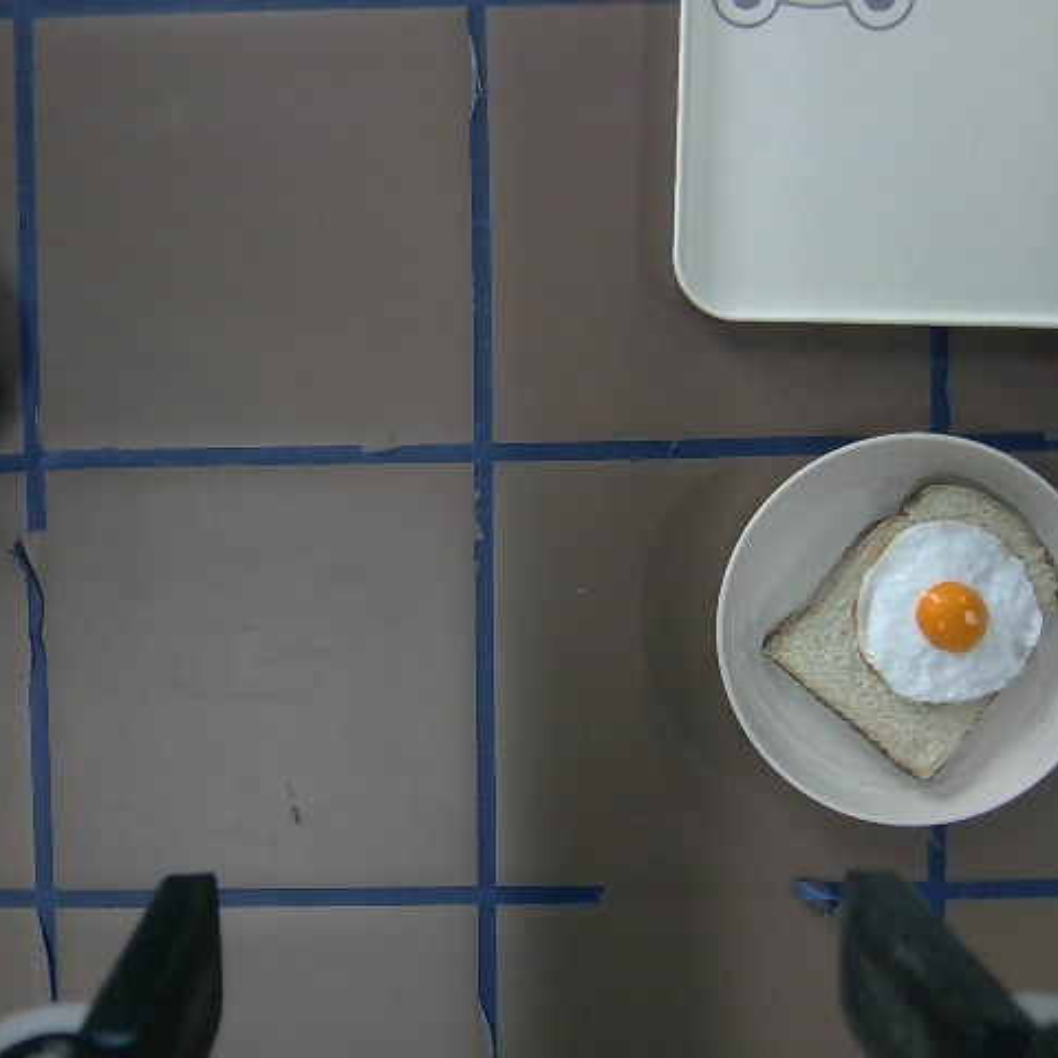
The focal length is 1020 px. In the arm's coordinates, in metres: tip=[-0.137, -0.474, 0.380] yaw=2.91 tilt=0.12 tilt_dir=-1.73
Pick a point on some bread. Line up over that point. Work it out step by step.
Bread: at (913, 732)
Spot straight below the gripper: (479, 648)
Offset right in the picture: about 0.219 m
Offset up in the picture: about -0.045 m
Picture right, in the arm's axes = (cos(yaw), sin(yaw)) = (cos(2.91), sin(2.91)) = (-0.973, 0.230)
Picture up, in the arm's axes = (-sin(yaw), cos(yaw)) = (-0.230, -0.973)
Move = offset right * picture right + offset up * picture up = 0.219 * (-0.973, 0.230) + (-0.045) * (-0.230, -0.973) = (-0.203, 0.094) m
New position = tip + move = (-0.137, -0.474) + (-0.203, 0.094) = (-0.340, -0.380) m
Length of the move = sqrt((-0.203)^2 + 0.094^2) = 0.224 m
Lined up before the move (within 0.02 m)? 0.224 >= 0.02, so no
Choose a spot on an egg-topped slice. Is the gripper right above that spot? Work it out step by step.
Egg-topped slice: at (948, 607)
Spot straight below the gripper: (479, 648)
Offset right in the picture: about 0.233 m
Offset up in the picture: about 0.020 m
Picture right, in the arm's axes = (cos(yaw), sin(yaw)) = (cos(2.91), sin(2.91)) = (-0.973, 0.230)
Picture up, in the arm's axes = (-sin(yaw), cos(yaw)) = (-0.230, -0.973)
Move = offset right * picture right + offset up * picture up = 0.233 * (-0.973, 0.230) + 0.020 * (-0.230, -0.973) = (-0.231, 0.034) m
New position = tip + move = (-0.137, -0.474) + (-0.231, 0.034) = (-0.368, -0.440) m
Length of the move = sqrt((-0.231)^2 + 0.034^2) = 0.233 m
Lined up (within 0.02 m)? 0.233 >= 0.02, so no
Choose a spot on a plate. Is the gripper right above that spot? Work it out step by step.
Plate: at (860, 483)
Spot straight below the gripper: (479, 648)
Offset right in the picture: about 0.197 m
Offset up in the picture: about 0.082 m
Picture right, in the arm's axes = (cos(yaw), sin(yaw)) = (cos(2.91), sin(2.91)) = (-0.973, 0.230)
Picture up, in the arm's axes = (-sin(yaw), cos(yaw)) = (-0.230, -0.973)
Move = offset right * picture right + offset up * picture up = 0.197 * (-0.973, 0.230) + 0.082 * (-0.230, -0.973) = (-0.211, -0.034) m
New position = tip + move = (-0.137, -0.474) + (-0.211, -0.034) = (-0.348, -0.508) m
Length of the move = sqrt((-0.211)^2 + (-0.034)^2) = 0.214 m
Lined up (within 0.02 m)? 0.214 >= 0.02, so no
